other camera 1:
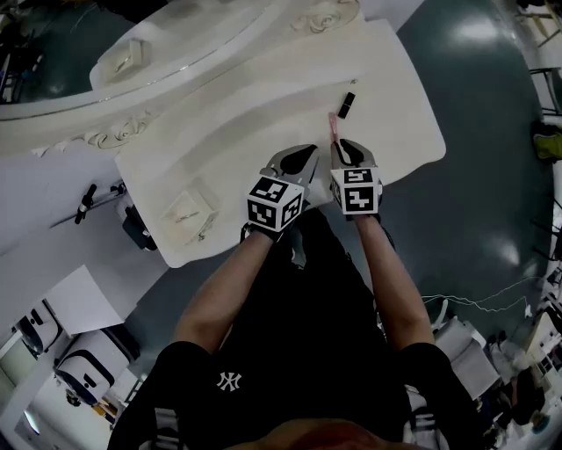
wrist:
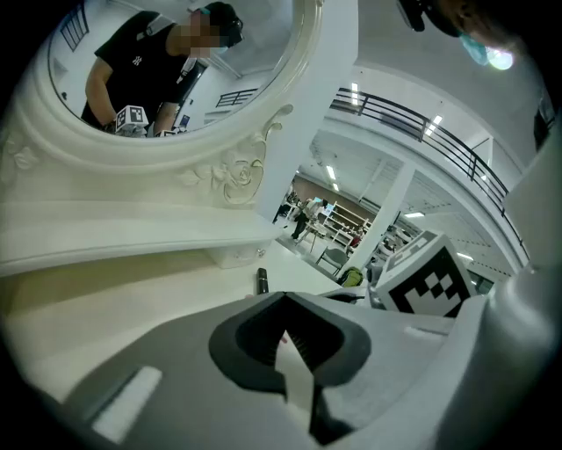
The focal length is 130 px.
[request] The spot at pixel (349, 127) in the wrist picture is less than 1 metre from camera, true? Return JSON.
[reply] {"estimate": false}
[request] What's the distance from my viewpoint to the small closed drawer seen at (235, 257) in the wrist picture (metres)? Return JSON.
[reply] {"estimate_m": 0.263}
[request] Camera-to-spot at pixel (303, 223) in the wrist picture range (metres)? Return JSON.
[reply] {"estimate_m": 3.451}
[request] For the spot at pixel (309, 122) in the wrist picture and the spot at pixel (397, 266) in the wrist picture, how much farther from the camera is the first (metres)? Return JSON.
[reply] {"estimate_m": 0.367}
